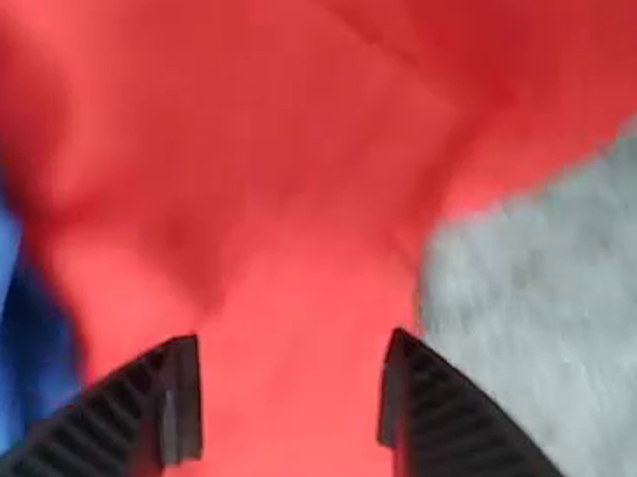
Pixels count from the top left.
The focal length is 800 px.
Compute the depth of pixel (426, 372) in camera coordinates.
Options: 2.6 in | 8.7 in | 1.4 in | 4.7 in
4.7 in
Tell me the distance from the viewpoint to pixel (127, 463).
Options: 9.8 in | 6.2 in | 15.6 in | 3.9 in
3.9 in
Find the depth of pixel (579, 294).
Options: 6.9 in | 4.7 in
6.9 in
